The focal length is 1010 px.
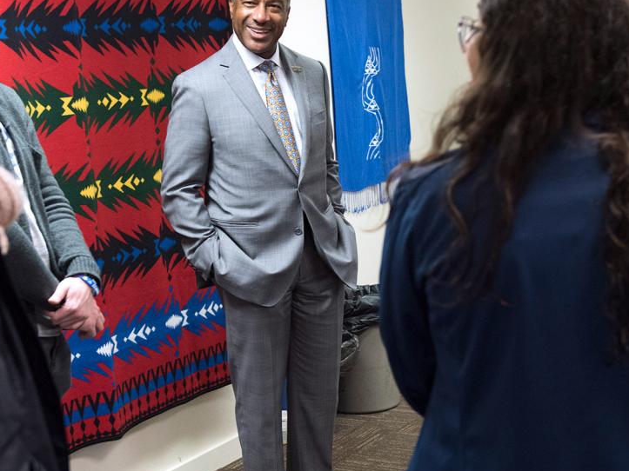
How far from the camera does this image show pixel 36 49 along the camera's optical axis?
2.99 metres

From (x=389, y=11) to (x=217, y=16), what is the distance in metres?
1.55

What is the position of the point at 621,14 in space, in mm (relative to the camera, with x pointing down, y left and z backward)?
(-277, -385, -1258)

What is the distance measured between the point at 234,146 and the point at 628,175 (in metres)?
1.93

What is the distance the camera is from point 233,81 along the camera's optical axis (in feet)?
10.0

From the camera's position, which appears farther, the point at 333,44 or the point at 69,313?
the point at 333,44

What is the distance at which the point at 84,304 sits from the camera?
7.31 ft

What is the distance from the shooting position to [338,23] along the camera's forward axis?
4.57m

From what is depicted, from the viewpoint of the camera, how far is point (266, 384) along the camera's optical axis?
3.09 meters

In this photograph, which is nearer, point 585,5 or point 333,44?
point 585,5

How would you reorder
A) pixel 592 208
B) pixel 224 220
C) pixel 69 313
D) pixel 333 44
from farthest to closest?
1. pixel 333 44
2. pixel 224 220
3. pixel 69 313
4. pixel 592 208

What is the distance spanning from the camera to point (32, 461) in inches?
46.4

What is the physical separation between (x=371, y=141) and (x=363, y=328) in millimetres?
1071

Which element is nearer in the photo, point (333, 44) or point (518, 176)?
point (518, 176)

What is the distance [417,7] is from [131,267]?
2.71 m

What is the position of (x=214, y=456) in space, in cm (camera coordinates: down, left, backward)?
(83, 38, -377)

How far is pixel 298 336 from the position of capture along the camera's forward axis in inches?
125

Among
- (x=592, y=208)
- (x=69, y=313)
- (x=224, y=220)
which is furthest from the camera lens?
(x=224, y=220)

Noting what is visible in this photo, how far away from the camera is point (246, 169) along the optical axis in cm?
302

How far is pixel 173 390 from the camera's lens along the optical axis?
3.53 m

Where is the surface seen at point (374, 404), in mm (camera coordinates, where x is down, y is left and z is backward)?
(741, -263, -4389)

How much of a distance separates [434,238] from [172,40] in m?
2.38

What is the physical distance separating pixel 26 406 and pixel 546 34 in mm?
785
